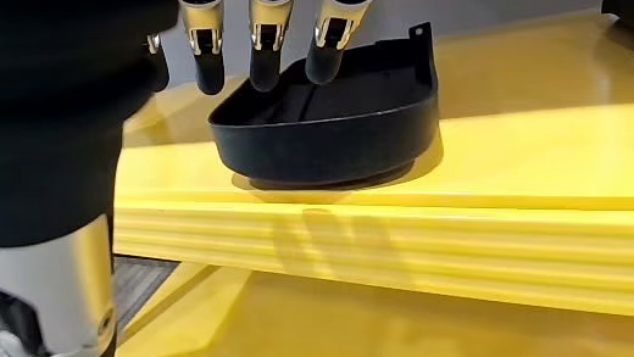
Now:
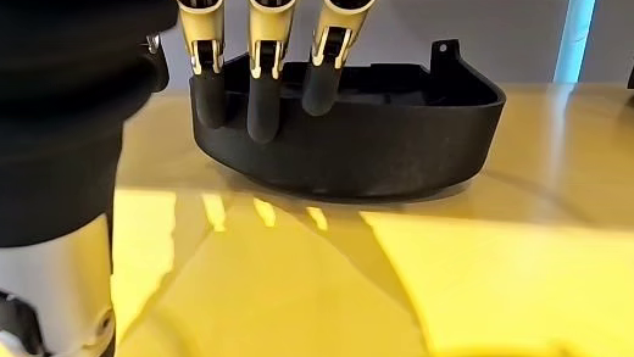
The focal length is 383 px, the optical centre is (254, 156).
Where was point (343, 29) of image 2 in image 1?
on the gripper
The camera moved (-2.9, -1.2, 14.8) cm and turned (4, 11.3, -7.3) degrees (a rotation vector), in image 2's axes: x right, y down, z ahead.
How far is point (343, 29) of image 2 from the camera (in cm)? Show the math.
In image 1: it moves with the camera, so can't triangulate
Estimated depth ≈ 14.2 cm
